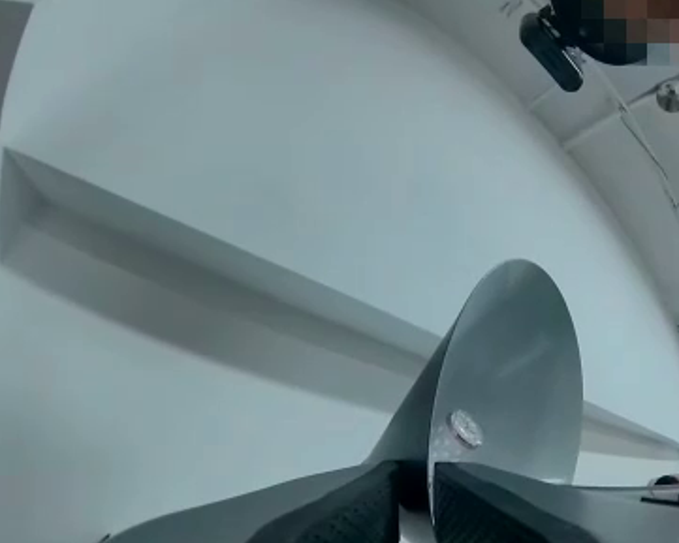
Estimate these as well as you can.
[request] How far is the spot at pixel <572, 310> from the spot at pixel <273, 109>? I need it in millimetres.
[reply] About 1077 millimetres apart.
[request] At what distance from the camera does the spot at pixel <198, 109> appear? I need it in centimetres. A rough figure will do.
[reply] The spot at pixel <198, 109> sits about 52 centimetres away.
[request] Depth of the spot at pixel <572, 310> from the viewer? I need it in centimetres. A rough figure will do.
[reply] Somewhere near 78 centimetres.
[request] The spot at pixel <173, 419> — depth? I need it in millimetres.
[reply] The depth is 448 millimetres.
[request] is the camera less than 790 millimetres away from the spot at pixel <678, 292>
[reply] No.
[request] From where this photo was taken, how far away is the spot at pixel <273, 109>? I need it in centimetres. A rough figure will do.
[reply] Approximately 58 centimetres.
